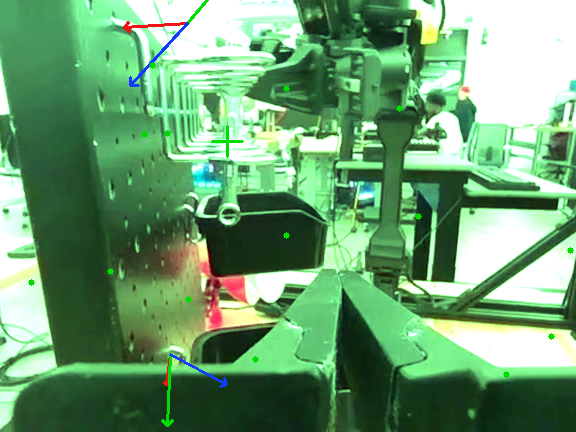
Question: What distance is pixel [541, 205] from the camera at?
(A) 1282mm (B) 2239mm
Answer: A

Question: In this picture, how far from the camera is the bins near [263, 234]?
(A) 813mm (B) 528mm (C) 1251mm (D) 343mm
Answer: D

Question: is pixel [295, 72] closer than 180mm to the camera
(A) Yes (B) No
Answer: B

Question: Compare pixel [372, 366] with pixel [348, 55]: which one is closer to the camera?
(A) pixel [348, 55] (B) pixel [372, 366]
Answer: B

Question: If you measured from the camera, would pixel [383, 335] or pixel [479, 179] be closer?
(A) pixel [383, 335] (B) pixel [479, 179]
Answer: A

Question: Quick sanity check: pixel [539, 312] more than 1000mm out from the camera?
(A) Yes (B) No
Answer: B

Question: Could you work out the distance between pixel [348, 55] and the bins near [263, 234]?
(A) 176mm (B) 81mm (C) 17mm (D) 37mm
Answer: A

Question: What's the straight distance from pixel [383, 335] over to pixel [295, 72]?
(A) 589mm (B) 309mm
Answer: B

